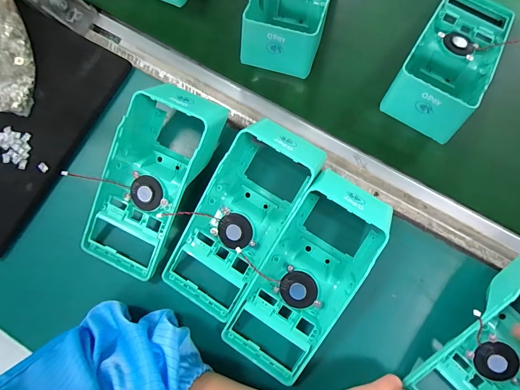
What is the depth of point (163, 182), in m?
0.28
